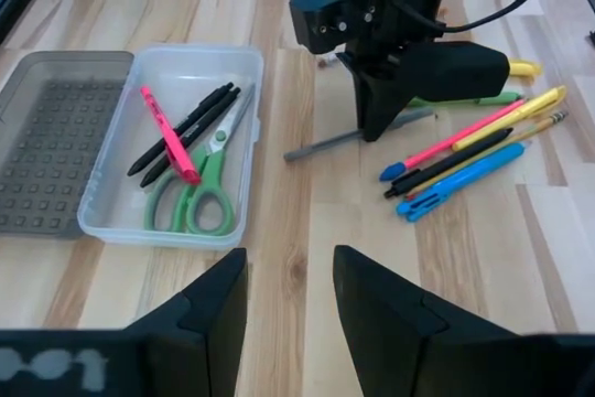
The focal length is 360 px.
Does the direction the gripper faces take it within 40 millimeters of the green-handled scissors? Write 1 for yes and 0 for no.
0
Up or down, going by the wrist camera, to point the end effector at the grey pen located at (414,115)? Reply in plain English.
In the wrist camera image, pointing straight at the grey pen located at (414,115) requires the gripper to move up.
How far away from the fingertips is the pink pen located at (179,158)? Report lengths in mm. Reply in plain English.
The gap from the gripper tips to the pink pen located at (179,158) is around 231 millimeters.
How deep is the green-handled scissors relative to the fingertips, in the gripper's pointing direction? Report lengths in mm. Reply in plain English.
The forward offset of the green-handled scissors from the gripper's fingertips along the gripper's axis is 234 millimeters.
